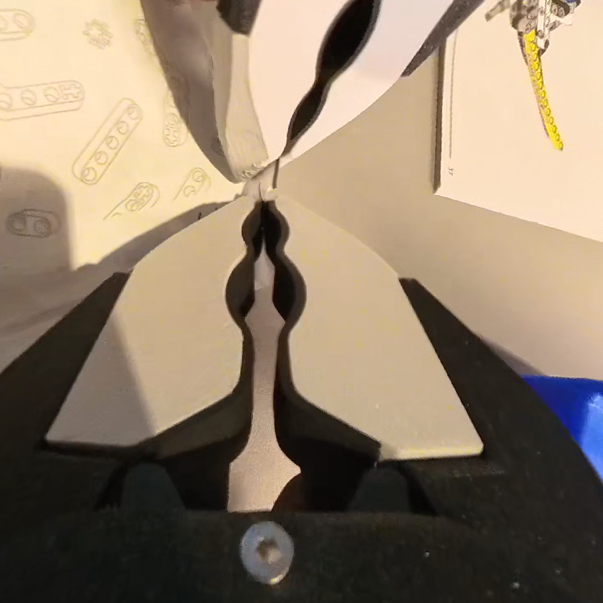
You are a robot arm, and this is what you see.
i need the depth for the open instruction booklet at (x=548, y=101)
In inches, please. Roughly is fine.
Approx. 9 in.
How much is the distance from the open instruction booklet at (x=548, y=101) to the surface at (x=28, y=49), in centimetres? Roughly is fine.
Approx. 23 cm.
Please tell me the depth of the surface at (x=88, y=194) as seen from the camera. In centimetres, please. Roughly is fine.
Approx. 13 cm.
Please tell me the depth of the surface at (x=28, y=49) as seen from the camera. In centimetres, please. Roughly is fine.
Approx. 12 cm.
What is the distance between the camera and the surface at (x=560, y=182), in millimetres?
Approx. 230 mm.
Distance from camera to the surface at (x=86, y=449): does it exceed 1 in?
Yes.
